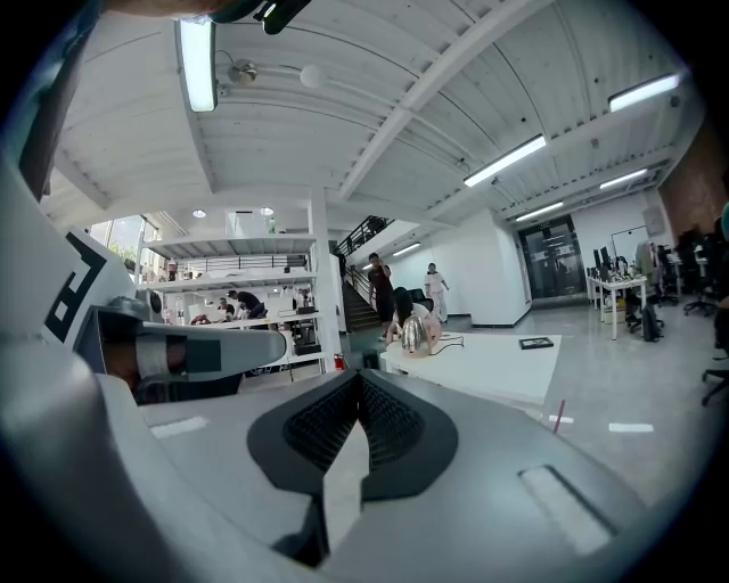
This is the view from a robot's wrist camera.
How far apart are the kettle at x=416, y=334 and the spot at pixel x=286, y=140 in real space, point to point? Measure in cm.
approx 215.1cm

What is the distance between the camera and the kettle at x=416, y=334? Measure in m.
Its depth is about 0.805m.

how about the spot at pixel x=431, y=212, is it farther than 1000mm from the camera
Yes.

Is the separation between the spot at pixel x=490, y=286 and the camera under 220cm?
No.

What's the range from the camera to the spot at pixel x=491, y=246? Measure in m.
Estimated at 3.269m.

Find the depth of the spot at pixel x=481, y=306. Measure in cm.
356.6cm, roughly.

